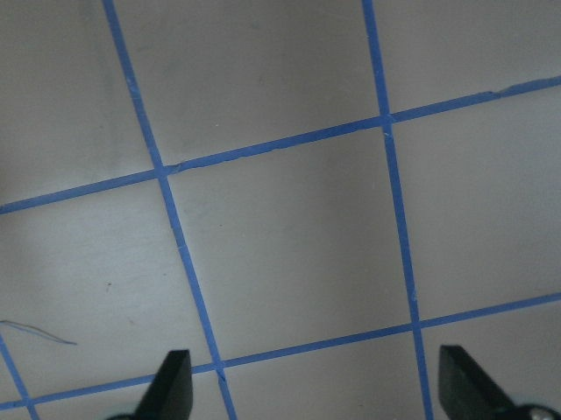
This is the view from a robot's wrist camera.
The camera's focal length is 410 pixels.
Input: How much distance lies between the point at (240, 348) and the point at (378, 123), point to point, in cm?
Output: 30.1 cm
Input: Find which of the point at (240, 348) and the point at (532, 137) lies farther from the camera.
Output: the point at (240, 348)
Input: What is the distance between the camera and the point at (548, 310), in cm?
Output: 47.1 cm
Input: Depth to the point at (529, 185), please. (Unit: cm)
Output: 43.2 cm
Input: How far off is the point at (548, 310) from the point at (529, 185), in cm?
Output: 15.4 cm
